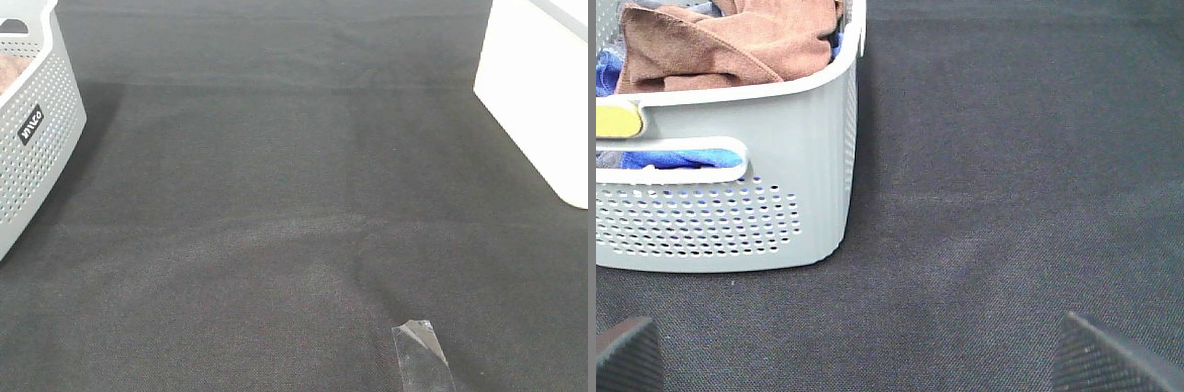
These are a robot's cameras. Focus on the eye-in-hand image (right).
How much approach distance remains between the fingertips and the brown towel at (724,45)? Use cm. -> 35.6
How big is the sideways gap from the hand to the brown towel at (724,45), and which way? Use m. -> left: 0.110
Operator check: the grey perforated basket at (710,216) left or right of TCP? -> left
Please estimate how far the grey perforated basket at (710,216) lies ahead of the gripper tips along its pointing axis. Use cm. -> 23.4
